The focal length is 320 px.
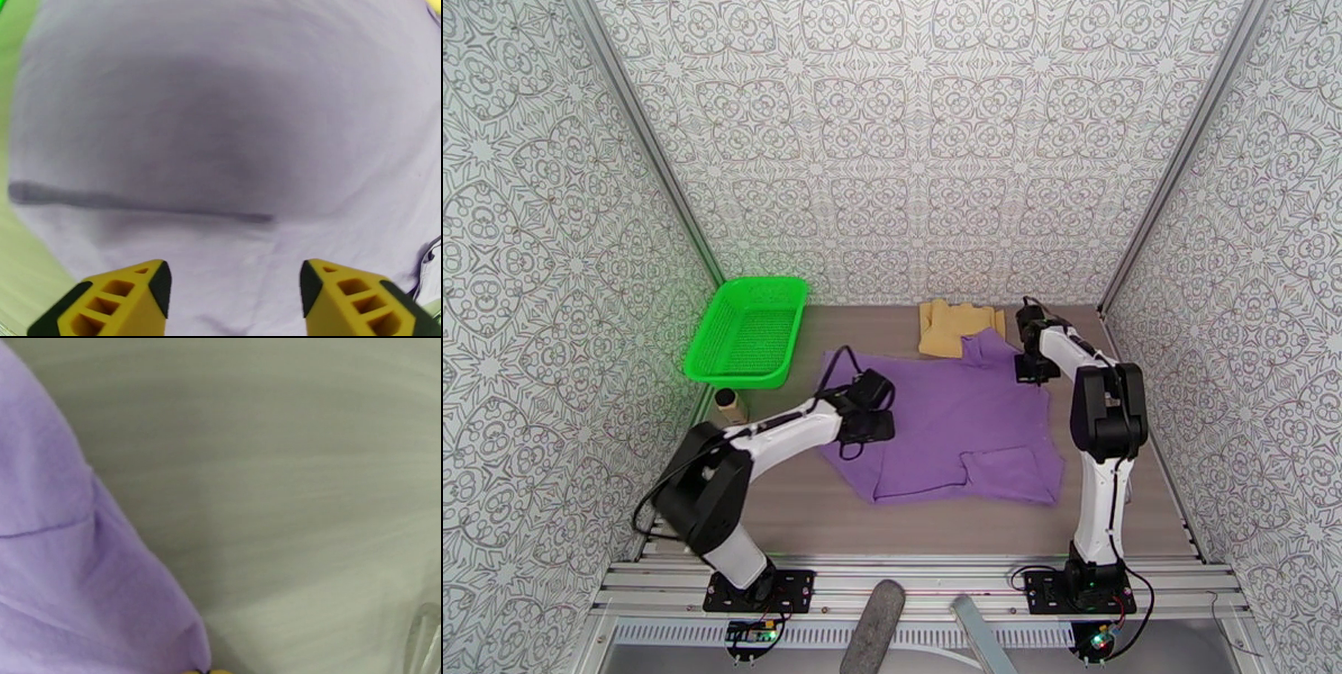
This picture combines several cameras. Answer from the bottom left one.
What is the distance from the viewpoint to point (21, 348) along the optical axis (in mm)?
74

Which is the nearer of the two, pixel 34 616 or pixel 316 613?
pixel 34 616

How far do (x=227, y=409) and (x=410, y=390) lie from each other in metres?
0.095

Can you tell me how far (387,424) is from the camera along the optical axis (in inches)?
4.62

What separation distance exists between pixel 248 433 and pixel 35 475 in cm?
6.7

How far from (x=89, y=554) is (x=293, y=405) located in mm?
83

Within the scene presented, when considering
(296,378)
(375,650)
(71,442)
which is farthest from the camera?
(375,650)

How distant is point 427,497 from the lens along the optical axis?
0.433 ft

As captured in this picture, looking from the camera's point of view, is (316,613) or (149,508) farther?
(316,613)

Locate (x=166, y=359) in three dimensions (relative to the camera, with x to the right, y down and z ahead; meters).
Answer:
(-0.016, -0.046, 0.089)

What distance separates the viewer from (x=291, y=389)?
0.336ft

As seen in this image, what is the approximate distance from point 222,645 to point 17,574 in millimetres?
78

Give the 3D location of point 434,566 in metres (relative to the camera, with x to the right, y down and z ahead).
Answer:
(0.123, 0.032, 0.144)

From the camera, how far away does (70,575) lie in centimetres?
8.5

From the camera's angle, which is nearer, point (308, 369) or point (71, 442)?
point (71, 442)

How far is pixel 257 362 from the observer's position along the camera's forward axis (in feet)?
0.320

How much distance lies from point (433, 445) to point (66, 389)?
163 millimetres

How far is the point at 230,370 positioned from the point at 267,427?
0.075ft

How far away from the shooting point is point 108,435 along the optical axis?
8.8 centimetres

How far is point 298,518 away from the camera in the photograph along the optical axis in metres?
0.111

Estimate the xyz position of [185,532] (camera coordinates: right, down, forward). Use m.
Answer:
(-0.011, 0.008, 0.100)

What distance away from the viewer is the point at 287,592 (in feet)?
0.376

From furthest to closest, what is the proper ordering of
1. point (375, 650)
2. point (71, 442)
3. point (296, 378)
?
1. point (375, 650)
2. point (296, 378)
3. point (71, 442)
